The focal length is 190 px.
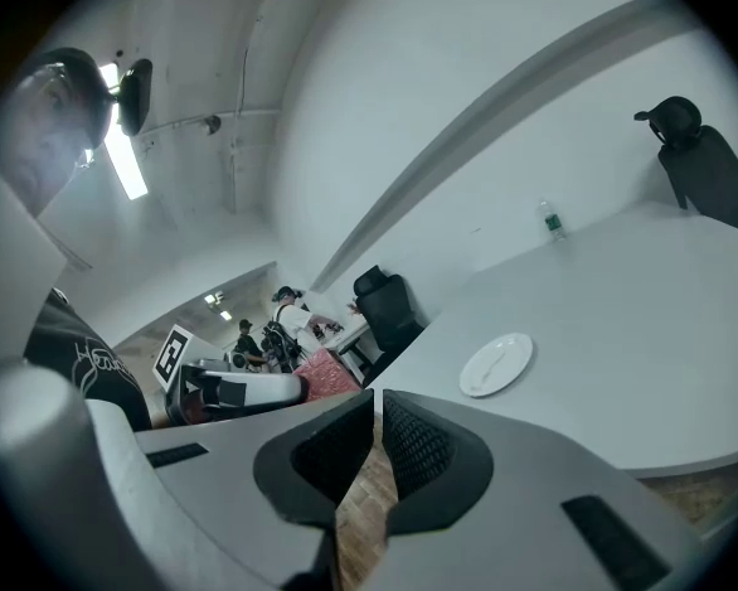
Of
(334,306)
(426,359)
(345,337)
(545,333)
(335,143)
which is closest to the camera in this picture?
(545,333)

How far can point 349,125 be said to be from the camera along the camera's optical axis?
1.011 m

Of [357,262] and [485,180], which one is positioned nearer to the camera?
[485,180]

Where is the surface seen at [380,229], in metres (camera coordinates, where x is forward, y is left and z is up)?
(1.438, -0.090, 0.510)

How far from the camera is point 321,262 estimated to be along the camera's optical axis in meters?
2.018

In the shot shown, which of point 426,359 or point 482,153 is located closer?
point 426,359

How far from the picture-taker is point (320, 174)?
141.0cm

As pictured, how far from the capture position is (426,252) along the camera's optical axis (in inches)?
49.32

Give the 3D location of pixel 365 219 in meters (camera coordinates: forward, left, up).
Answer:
(1.376, 0.027, 0.566)

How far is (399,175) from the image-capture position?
97.1 centimetres

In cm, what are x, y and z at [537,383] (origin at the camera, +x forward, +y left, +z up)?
(20.8, -25.0, -13.2)

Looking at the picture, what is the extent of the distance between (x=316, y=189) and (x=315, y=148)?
348 mm

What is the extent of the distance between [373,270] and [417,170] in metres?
0.815

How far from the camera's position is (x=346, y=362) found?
5.525ft

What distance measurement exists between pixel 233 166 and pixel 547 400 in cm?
285.4

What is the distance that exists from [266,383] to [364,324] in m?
1.616

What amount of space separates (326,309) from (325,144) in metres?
2.045

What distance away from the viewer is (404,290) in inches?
58.47

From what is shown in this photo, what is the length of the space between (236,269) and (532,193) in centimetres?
304.4

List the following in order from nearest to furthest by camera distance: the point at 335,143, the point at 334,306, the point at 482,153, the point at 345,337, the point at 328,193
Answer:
the point at 482,153, the point at 335,143, the point at 328,193, the point at 345,337, the point at 334,306

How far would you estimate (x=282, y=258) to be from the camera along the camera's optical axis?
264.3 cm

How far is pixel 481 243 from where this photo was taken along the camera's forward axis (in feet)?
3.141

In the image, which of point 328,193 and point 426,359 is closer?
point 426,359
